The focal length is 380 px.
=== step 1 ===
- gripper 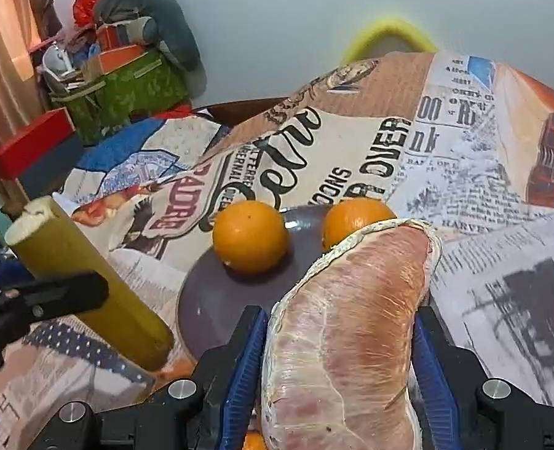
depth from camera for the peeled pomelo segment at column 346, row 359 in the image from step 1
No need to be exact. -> The peeled pomelo segment at column 346, row 359 in the image from step 1 sits about 102 millimetres away.
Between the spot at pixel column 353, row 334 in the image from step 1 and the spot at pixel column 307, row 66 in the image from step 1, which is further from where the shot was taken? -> That's the spot at pixel column 307, row 66 in the image from step 1.
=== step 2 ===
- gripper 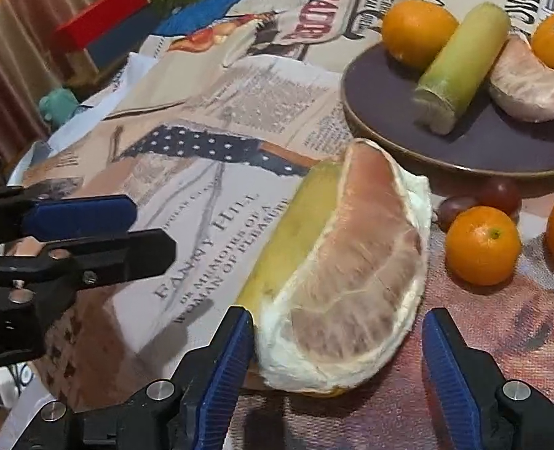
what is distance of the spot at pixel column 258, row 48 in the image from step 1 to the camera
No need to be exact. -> About 1539 millimetres.
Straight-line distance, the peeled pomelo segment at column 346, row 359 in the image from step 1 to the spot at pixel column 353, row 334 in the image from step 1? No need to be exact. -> It comes to 8 millimetres.
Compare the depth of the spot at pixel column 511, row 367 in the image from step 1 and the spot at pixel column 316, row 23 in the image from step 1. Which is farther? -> The more distant is the spot at pixel column 316, row 23 in the image from step 1.
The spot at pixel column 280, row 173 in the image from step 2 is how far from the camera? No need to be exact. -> About 227 millimetres.
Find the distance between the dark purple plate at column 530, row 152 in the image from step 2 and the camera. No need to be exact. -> About 181 millimetres from the camera.
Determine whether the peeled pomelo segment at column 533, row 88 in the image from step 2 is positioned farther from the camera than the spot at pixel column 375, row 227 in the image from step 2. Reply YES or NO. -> YES
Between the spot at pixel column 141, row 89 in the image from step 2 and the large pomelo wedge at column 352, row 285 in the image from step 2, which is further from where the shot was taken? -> The spot at pixel column 141, row 89 in the image from step 2 lies farther out.
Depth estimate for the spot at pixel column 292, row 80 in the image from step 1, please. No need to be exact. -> I'd say 1582 millimetres.
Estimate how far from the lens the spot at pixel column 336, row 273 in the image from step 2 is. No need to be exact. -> Roughly 128 millimetres from the viewpoint.
